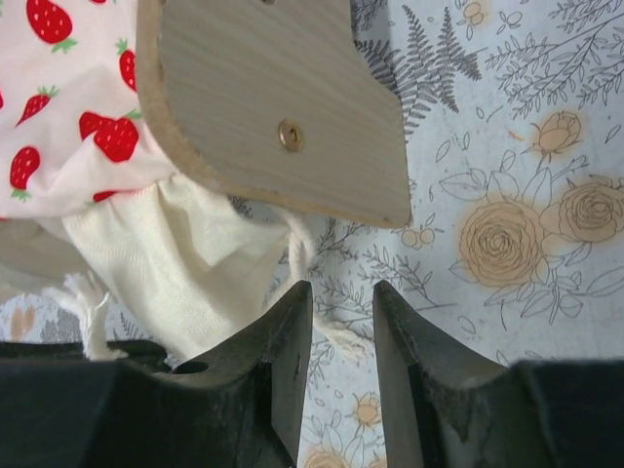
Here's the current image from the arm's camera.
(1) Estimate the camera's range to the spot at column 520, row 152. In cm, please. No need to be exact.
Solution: 19
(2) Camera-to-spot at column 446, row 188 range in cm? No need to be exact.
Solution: 22
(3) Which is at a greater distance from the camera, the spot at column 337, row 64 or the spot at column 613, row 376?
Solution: spot at column 337, row 64
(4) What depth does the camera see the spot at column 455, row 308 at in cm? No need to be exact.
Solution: 21
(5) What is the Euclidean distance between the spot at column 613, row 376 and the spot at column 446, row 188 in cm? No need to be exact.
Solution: 20
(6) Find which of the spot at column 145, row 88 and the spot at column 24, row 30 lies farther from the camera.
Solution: spot at column 24, row 30
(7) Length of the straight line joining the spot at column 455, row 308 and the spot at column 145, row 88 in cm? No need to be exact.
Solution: 17
